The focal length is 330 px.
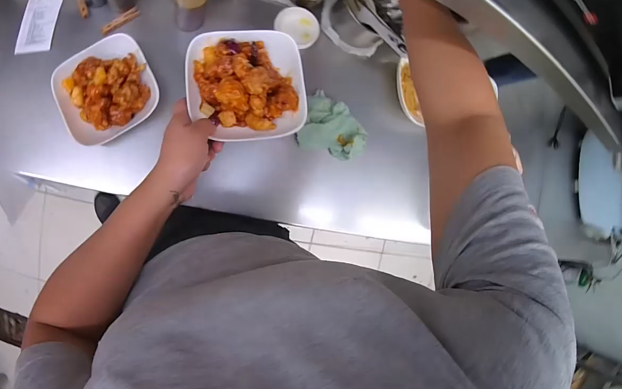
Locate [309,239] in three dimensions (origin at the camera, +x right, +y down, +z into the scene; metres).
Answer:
(-0.004, 0.198, 1.447)

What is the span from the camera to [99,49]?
37.5 cm

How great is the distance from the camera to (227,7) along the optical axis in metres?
0.497

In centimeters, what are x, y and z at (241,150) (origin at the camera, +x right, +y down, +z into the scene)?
(-15.6, -9.9, 72.4)

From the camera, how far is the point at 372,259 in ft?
5.427

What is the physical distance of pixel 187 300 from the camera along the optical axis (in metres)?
0.210

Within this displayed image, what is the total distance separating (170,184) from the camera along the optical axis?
1.017 ft

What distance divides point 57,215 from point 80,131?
102.4cm

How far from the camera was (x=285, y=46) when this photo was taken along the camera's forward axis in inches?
16.02

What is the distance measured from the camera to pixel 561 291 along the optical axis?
0.166m

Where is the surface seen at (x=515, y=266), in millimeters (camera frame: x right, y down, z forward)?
(139, 47, 184)

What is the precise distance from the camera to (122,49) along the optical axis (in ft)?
1.283

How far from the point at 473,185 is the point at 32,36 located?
0.654 m

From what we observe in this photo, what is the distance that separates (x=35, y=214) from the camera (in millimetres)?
1011

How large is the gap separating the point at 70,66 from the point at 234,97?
27.9 cm
